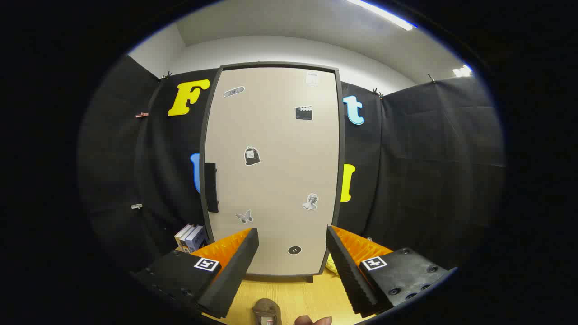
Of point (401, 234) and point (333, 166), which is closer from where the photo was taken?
point (333, 166)

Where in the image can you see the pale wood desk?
[302, 293]

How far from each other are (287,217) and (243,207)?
0.122 m

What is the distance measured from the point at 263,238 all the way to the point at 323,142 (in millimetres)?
344

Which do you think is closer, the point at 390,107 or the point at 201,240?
the point at 201,240

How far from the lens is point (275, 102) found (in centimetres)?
35.0

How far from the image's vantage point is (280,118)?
35.4cm

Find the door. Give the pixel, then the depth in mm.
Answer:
[280, 149], 359 mm

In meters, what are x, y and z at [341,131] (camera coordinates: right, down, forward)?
(0.126, -0.109, 0.358)

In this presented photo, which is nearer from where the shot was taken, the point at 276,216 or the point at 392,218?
the point at 276,216

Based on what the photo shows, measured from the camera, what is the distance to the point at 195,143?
771mm

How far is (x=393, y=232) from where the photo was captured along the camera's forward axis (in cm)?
82.0

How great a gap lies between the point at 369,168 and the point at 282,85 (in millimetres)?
932

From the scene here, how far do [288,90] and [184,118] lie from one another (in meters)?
0.827

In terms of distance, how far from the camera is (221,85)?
0.337 metres

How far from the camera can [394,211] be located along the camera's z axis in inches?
34.05

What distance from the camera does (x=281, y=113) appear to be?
353mm

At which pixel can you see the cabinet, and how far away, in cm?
[273,171], 36.3 cm

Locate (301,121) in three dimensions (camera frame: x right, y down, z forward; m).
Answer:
(0.024, -0.136, 0.356)

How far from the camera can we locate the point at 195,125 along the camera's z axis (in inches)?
30.07

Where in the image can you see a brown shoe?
[266,311]
